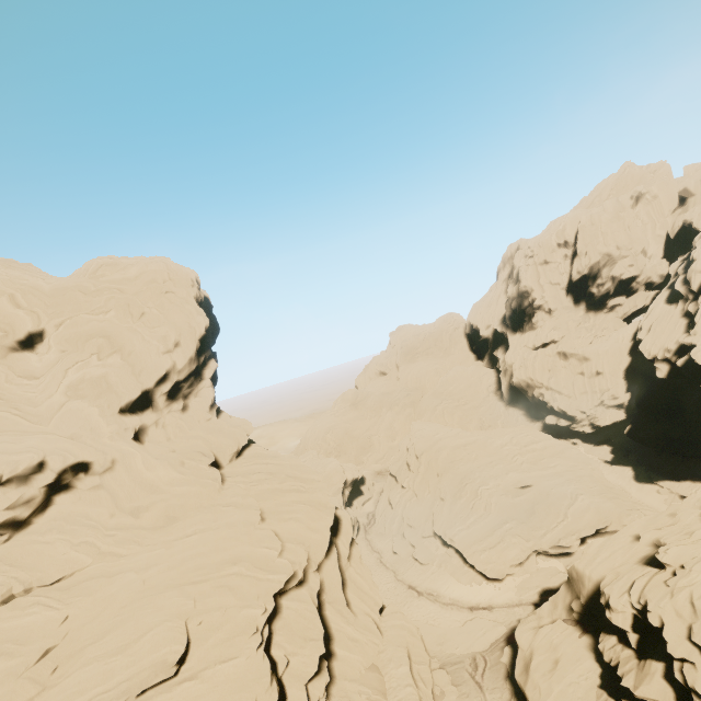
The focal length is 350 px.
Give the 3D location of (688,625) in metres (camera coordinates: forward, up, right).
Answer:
(15.78, -12.40, 15.21)

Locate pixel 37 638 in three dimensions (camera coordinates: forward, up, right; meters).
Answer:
(17.81, -14.61, -15.89)

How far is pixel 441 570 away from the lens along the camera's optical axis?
40156 mm

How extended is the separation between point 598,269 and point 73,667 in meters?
78.0

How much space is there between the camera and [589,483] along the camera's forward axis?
141 ft

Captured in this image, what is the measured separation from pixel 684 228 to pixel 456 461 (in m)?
57.5

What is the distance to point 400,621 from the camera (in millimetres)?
28547

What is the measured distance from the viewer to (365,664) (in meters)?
24.1

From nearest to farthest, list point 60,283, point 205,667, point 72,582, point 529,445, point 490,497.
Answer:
point 205,667, point 72,582, point 60,283, point 490,497, point 529,445

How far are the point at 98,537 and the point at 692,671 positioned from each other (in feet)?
103

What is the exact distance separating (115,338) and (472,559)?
40.8 m

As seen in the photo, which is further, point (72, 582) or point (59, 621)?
point (72, 582)

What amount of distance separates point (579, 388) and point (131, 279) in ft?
224

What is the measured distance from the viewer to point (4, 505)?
2069 cm

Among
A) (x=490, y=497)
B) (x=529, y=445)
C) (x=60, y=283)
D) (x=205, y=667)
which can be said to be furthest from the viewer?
(x=529, y=445)

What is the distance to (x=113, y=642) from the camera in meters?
17.9

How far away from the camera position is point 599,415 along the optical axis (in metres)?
58.9

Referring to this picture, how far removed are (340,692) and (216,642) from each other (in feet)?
30.6

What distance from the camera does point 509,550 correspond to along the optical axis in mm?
37531

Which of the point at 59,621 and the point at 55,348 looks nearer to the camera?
the point at 59,621

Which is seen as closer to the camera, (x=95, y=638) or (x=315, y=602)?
(x=95, y=638)

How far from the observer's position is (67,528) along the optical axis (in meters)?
22.1

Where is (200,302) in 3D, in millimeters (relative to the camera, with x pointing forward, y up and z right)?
(37344, 5076, -15929)
